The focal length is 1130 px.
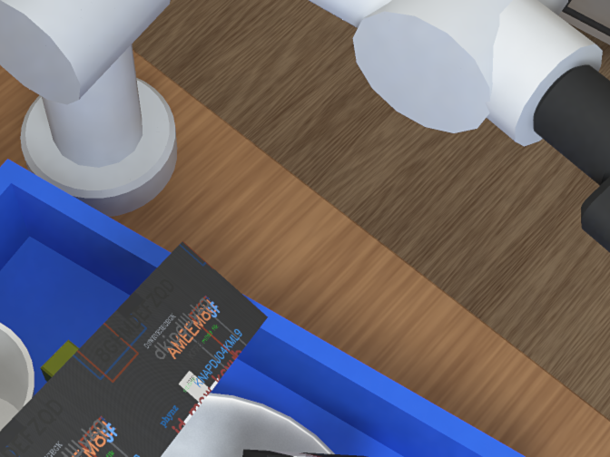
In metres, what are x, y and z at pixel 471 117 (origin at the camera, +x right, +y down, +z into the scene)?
(0.086, -0.058, 0.587)

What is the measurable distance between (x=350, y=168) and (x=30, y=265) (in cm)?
97.1

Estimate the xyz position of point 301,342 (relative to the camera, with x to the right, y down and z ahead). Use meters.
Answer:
(-0.002, 0.069, 0.687)

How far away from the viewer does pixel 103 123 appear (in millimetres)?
742

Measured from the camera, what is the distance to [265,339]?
0.701 meters

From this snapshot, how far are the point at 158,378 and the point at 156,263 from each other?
0.428 ft

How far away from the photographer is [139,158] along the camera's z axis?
0.790 meters

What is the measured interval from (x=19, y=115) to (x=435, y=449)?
39.6cm

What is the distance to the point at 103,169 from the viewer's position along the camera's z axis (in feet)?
2.575

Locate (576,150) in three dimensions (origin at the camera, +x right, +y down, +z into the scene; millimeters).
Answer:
(132, -38, 549)

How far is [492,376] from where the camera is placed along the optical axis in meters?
0.762

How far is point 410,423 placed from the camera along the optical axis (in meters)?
0.679

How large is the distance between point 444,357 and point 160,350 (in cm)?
23.9

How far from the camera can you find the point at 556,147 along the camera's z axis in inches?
22.14

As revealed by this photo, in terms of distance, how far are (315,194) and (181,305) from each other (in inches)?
8.71

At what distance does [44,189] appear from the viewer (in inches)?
28.70

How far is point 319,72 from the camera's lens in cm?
179.4

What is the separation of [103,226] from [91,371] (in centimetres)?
16.6
